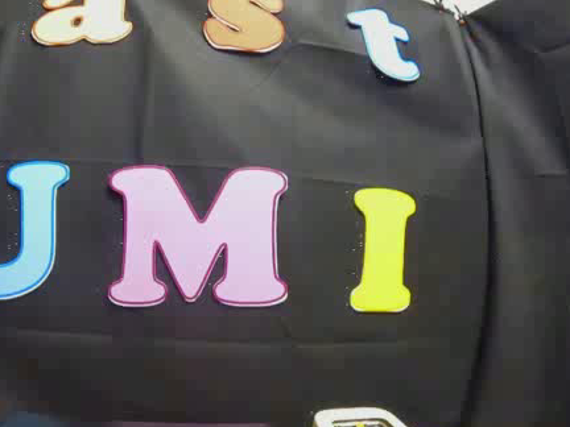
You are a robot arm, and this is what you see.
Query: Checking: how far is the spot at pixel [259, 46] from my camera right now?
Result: 99.6 centimeters.
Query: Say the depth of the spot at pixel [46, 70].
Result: 80.3 centimeters.
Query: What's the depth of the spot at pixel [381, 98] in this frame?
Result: 107.6 centimeters.
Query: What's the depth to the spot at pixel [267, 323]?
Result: 83.7 centimeters.
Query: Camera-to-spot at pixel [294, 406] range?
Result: 81.5 centimeters.
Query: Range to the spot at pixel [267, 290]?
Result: 85.2 centimeters.
